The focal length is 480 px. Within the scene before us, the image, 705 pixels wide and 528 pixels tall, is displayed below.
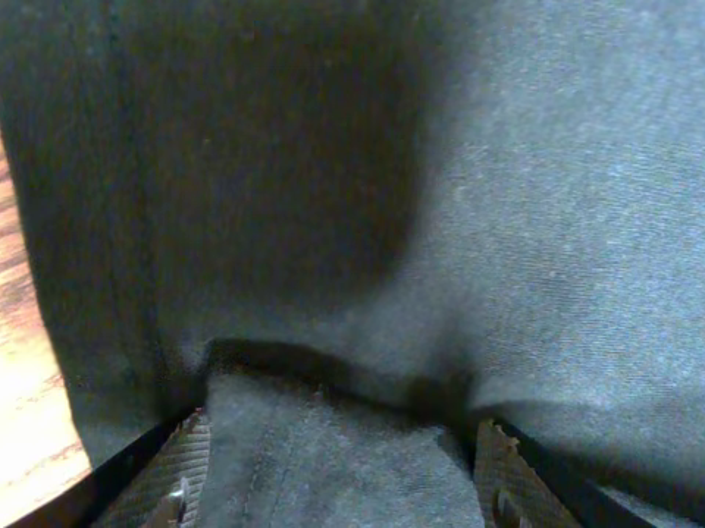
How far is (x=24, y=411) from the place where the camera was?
0.340 ft

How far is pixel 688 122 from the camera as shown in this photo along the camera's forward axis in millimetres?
83

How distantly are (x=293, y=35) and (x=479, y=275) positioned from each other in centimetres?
5.4

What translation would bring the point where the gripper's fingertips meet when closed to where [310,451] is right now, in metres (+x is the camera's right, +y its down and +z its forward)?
(-0.007, 0.009, 0.013)

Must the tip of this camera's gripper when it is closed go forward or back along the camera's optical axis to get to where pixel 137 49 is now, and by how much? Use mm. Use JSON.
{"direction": "back", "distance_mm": 19}

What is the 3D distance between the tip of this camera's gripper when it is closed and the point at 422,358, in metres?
0.023

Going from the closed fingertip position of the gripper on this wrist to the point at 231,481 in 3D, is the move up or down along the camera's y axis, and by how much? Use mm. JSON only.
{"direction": "down", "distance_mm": 18}

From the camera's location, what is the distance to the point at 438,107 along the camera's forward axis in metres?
0.081

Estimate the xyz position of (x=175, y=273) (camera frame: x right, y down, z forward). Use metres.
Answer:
(-0.034, 0.002, 0.091)

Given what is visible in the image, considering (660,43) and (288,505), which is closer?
(660,43)

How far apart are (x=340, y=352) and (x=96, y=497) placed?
0.051 m

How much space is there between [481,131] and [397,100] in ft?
0.051

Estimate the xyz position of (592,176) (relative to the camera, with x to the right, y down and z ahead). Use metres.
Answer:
(0.043, -0.016, 0.086)

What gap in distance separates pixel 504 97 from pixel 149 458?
0.264 feet

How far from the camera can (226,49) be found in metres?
0.076

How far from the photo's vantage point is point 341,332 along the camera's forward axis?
0.098 meters

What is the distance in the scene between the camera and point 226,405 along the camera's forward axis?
0.102 meters

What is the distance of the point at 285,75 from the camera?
78 mm

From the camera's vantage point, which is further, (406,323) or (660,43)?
(406,323)

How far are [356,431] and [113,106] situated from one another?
0.080 m

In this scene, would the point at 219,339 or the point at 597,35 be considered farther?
the point at 219,339

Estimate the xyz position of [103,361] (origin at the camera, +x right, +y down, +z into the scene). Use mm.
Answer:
(-52, 20, 98)

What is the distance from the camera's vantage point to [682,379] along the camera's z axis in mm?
105

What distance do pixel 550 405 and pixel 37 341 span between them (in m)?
0.111

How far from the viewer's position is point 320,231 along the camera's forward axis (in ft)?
0.292
